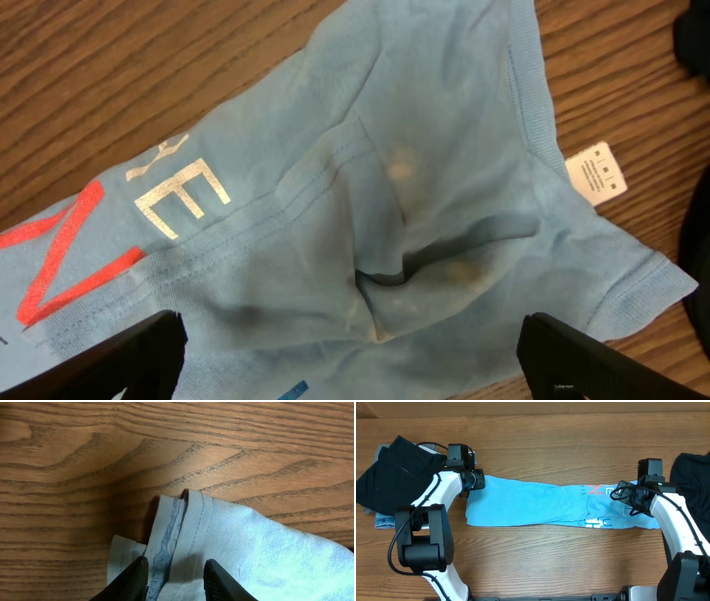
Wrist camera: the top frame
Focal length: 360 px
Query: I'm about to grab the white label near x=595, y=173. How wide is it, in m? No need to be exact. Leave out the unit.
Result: 0.02
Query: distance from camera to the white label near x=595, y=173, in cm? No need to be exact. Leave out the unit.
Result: 17
